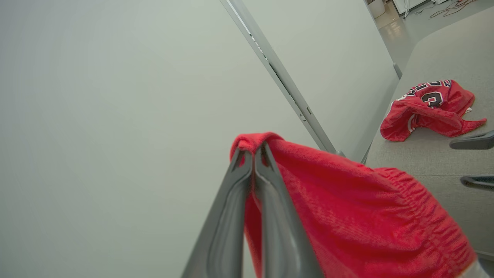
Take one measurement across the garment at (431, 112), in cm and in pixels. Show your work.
Real size: about 12.3 cm
Opposite edges: (429, 82), (433, 130)
Size in pixels = sqrt((433 - 429)^2 + (130 - 82)^2) = 48 px
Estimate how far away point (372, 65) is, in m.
1.134
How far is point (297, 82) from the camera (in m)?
0.792
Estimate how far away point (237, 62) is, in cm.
64.5
